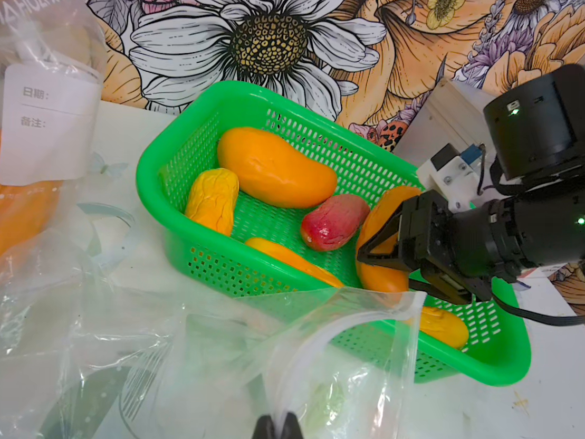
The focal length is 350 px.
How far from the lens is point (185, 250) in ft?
1.012

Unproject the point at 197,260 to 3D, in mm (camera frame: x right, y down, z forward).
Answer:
(-86, 34, 313)

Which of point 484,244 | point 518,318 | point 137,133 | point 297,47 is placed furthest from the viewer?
point 297,47

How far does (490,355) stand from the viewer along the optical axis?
1.054ft

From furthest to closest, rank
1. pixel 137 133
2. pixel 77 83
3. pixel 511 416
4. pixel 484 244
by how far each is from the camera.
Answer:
pixel 137 133 → pixel 511 416 → pixel 484 244 → pixel 77 83

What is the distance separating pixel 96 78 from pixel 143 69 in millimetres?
250

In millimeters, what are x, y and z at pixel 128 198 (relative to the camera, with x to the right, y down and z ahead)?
(-178, -21, 382)

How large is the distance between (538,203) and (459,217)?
6.8cm

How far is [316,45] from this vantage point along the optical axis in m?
0.508

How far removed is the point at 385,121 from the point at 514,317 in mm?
393

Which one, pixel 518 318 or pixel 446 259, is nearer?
pixel 446 259

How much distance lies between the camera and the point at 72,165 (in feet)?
0.839

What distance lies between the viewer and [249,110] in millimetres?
451

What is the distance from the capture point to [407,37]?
21.25 inches

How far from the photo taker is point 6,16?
0.518 feet

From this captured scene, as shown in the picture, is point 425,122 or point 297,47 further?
point 425,122

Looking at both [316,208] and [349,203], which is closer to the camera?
[349,203]

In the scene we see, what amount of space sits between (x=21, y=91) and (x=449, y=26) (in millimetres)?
554

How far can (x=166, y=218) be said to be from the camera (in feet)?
0.858

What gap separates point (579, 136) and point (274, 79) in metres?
0.385

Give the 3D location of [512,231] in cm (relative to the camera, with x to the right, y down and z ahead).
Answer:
(17.1, 1.0, 28.2)

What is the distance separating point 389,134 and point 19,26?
588 millimetres

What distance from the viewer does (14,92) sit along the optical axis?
205mm
